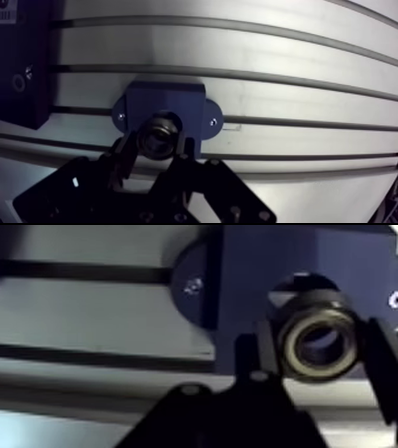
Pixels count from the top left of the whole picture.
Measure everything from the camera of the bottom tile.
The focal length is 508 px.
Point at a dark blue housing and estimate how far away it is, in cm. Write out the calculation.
Pixel: (252, 274)
Edges: (174, 305), (397, 242)
Size in the image = sqrt((397 - 174)**2 + (305 - 242)**2) = 232 px
Actual size ~ 10.5 cm
Distance = focal length * actual size / size in the image = 508 * 10.5 / 232 = 23.0 cm
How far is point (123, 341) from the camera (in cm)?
25.5
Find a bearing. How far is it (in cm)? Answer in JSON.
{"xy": [319, 340], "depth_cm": 18.0}
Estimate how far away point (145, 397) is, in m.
0.27
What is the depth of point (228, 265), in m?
0.21
